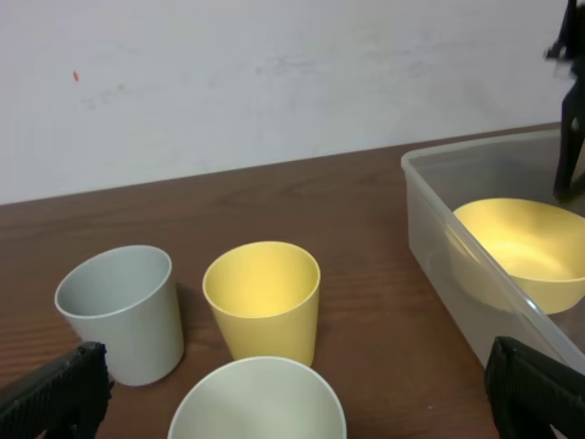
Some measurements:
[request] my fingertips and the pale yellow bowl seen at column 552, row 250, less than 20 cm apart? Answer yes or no.
[reply] No
[request] I want to touch the pale round plastic cup seen at column 263, row 398. How should I move, in my own frame? A rough figure will do.
[reply] Left: 1 cm / down: 11 cm / forward: 8 cm
[request] Left of the end effector or right of it, where's the yellow cup seen at column 260, row 282?
[reply] Left
[request] What's the camera depth reading for the yellow cup seen at column 260, row 282? A rough figure will do.
[reply] 30 cm
